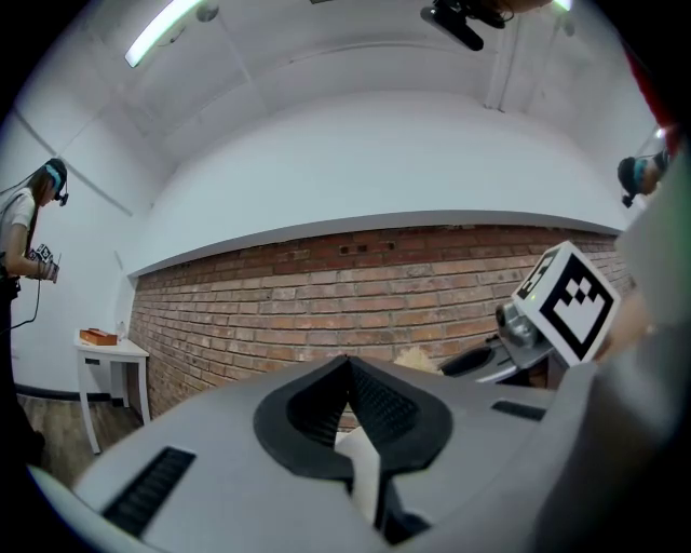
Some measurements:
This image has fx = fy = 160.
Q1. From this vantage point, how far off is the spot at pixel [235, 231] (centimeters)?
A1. About 64.8 centimeters.

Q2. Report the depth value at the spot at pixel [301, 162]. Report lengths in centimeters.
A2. The spot at pixel [301, 162] sits about 73.4 centimeters away.

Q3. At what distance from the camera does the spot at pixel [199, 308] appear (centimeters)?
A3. I'd estimate 72.9 centimeters.

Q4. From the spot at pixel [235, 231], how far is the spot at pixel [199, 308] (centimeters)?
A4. Just about 51.2 centimeters.

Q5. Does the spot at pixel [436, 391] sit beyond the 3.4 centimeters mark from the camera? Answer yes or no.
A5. yes

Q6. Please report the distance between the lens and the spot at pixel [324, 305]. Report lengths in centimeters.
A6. 61.5 centimeters from the camera.

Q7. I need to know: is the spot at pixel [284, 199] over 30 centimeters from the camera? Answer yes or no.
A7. yes

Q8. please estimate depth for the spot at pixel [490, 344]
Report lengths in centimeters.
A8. The spot at pixel [490, 344] sits about 13.6 centimeters away.

